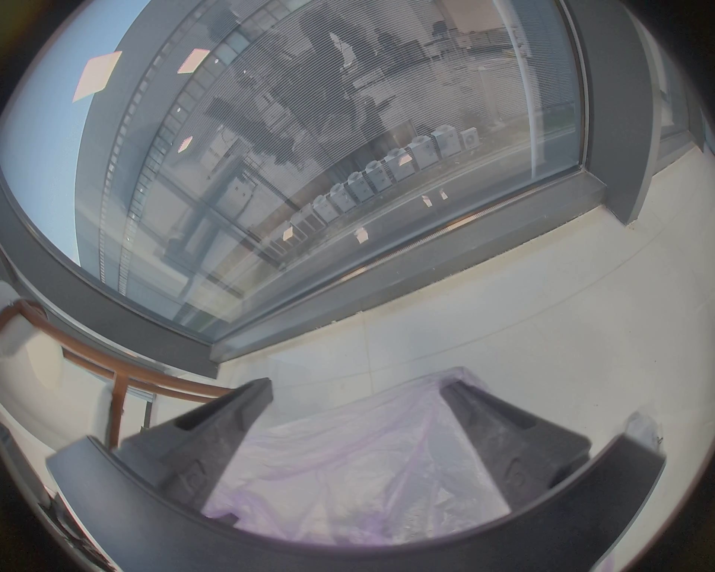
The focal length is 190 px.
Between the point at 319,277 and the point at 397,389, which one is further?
the point at 319,277

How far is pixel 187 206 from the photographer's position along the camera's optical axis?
339 millimetres

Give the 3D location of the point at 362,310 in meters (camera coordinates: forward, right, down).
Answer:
(0.416, 0.011, 0.048)

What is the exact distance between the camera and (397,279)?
35.4cm

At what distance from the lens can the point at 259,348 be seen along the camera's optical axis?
54.7 centimetres

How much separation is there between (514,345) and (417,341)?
16.3 centimetres

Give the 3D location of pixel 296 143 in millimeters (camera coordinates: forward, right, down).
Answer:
(295, -113, -269)

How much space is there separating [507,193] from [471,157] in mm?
104

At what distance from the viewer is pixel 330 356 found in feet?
1.36

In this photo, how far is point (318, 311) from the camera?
16.95 inches

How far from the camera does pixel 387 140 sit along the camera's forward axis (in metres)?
0.30

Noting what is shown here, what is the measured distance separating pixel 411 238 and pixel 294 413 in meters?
0.48

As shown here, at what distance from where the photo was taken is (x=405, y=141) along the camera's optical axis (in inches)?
11.92

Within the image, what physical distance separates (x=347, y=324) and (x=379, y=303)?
0.09 meters

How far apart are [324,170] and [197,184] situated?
29.0 cm

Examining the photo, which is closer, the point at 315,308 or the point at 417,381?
the point at 417,381

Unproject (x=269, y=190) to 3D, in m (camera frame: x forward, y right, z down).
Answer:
(0.359, -0.186, -0.207)

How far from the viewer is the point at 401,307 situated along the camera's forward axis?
37.7 cm

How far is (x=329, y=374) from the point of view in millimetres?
395

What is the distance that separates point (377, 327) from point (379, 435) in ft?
0.67

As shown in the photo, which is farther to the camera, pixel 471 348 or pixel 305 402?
pixel 305 402
